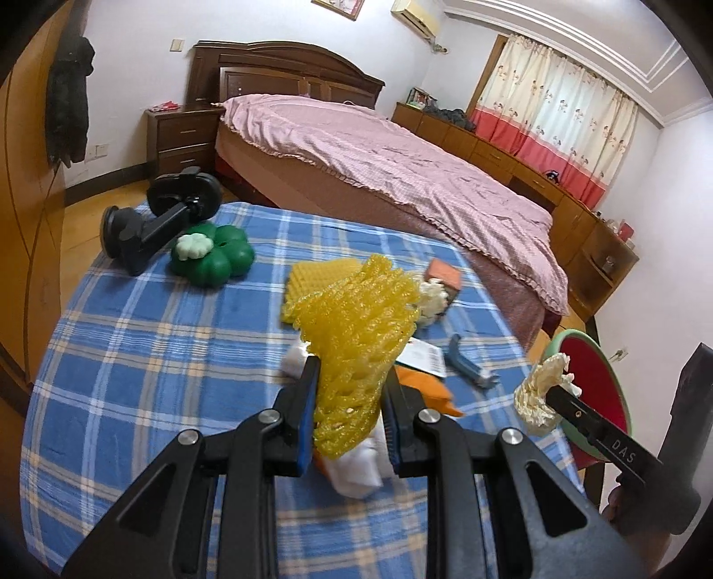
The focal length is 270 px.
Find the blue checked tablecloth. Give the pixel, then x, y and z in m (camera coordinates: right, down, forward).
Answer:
(156, 356), at (-0.164, 0.052, 0.181)

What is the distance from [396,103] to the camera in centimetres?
285.2

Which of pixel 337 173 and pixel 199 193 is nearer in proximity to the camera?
pixel 199 193

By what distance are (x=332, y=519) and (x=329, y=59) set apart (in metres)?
2.730

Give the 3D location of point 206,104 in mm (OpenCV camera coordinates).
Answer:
(-950, -1229, 1256)

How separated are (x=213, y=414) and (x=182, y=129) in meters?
1.648

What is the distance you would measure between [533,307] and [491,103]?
3009mm

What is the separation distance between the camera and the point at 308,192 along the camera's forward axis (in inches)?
41.67

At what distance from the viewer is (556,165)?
223.7 cm

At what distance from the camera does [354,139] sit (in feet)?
4.324

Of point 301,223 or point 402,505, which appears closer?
point 402,505

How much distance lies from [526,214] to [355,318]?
5.198ft

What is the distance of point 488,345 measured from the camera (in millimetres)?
313

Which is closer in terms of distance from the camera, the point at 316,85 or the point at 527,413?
the point at 527,413

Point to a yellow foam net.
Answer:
(357, 325)

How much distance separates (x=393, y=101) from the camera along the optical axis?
279.6 cm

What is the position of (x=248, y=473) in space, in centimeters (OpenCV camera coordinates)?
(-2.5, 4.3, 5.2)

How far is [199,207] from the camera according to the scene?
11.11 inches

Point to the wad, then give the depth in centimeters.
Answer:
(537, 392), 18.1 centimeters

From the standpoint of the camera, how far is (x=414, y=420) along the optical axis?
0.076 m

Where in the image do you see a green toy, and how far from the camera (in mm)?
(210,258), 243 mm
